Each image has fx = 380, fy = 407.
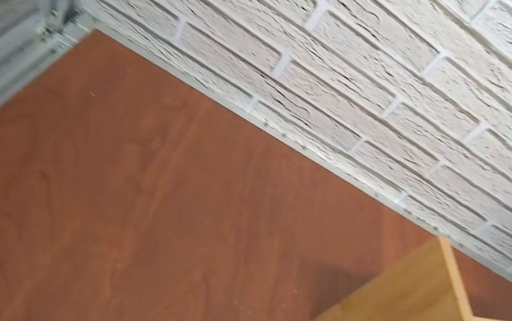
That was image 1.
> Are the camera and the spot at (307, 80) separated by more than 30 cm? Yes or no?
Yes
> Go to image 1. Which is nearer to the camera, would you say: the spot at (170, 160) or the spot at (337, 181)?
spot at (170, 160)
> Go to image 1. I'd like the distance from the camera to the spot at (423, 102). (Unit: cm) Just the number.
53.5
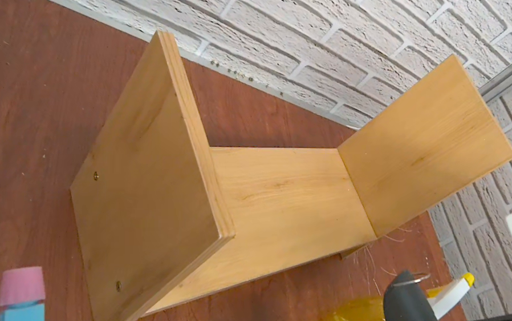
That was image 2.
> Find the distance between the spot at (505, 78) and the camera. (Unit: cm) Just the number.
74.5
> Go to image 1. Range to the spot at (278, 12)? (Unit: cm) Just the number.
51.4
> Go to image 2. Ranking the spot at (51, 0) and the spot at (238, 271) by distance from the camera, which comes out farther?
spot at (51, 0)
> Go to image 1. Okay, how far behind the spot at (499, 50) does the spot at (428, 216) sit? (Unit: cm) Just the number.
23.9
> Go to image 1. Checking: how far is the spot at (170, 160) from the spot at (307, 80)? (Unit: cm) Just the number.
22.0
